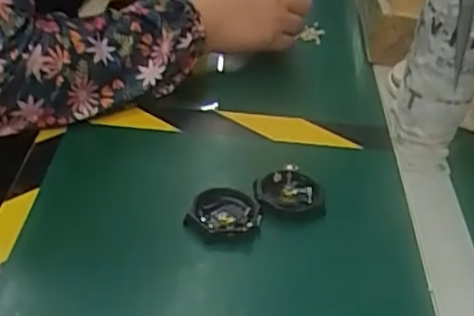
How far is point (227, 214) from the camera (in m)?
0.444
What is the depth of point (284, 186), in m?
0.470
